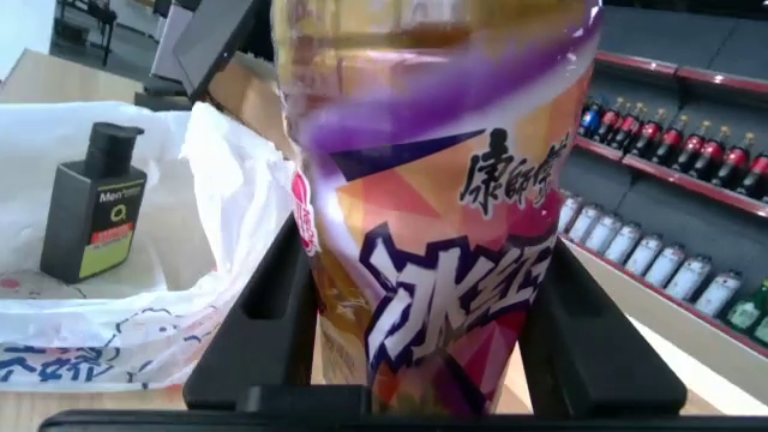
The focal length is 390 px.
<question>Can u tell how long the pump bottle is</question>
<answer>134 millimetres end to end.</answer>
